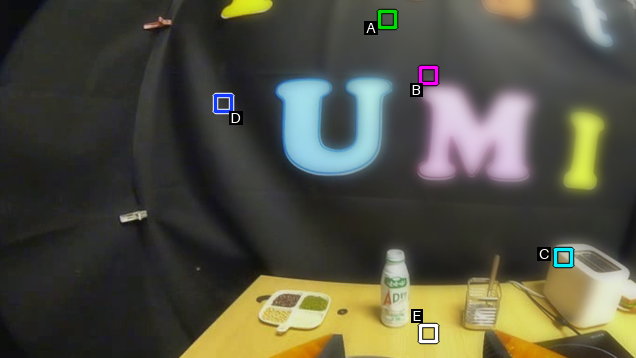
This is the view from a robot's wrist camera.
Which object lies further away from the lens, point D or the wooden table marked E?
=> Of the two, point D and the wooden table marked E, the farther is point D.
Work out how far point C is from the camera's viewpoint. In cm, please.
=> Point C lies at roughly 49.9 centimeters from the camera.
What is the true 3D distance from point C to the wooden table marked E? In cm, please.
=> Taking depth into account, point C and the wooden table marked E are 38.9 centimeters apart.
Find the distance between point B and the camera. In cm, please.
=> The depth of point B is 77.9 centimeters.
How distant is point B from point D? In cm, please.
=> The estimated distance from point B to point D is 62.9 centimeters.
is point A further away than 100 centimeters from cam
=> No.
